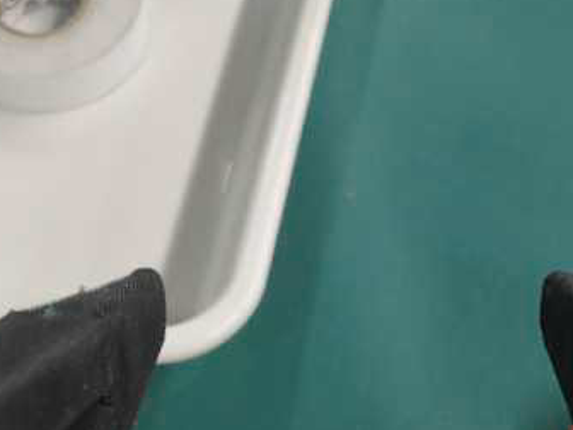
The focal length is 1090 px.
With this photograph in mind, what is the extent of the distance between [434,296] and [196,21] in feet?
0.494

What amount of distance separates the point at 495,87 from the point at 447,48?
2.6cm

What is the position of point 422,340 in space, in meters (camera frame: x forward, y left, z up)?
(0.357, -0.045, -0.042)

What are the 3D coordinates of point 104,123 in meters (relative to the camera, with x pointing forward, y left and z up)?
(0.406, 0.067, 0.034)

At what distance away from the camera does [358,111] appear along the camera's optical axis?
410 mm

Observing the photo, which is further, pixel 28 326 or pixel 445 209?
pixel 445 209

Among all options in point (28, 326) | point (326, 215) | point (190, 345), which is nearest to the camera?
point (28, 326)

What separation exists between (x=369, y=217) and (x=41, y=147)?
0.122m

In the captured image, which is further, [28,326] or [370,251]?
[370,251]

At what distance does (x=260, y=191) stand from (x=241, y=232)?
0.047ft

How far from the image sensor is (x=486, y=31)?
43.2 cm

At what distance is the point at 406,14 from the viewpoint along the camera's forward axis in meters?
0.437

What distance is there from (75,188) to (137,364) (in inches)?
9.63

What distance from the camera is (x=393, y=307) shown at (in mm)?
364

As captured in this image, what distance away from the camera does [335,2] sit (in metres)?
0.441

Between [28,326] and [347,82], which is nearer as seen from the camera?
[28,326]

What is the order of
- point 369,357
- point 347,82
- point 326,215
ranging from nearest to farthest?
point 369,357 < point 326,215 < point 347,82

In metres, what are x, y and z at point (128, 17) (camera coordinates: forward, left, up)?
(0.406, 0.058, 0.073)

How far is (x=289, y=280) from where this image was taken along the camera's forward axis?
37.0 centimetres

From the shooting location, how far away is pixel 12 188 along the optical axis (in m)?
0.391

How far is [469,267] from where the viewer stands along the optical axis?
0.373 meters

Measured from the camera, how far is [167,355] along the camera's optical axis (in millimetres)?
313

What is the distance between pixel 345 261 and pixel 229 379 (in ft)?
0.192
